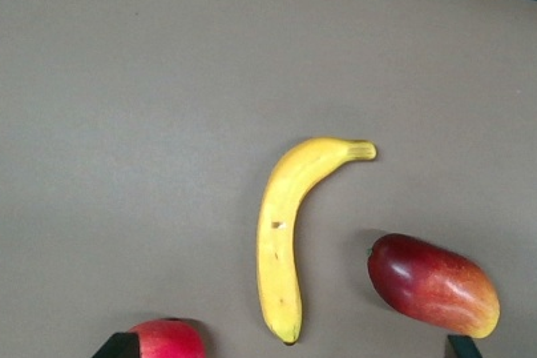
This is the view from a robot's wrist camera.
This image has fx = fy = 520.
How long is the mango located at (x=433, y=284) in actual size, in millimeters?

I'd guess 118 millimeters.

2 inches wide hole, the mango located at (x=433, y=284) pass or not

no

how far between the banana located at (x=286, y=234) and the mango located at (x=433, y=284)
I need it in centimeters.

roughly 13.0 centimeters

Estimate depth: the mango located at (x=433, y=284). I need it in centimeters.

It's roughly 41.9 centimeters from the lens.

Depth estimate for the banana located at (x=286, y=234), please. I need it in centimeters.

It's roughly 44.7 centimeters from the lens.

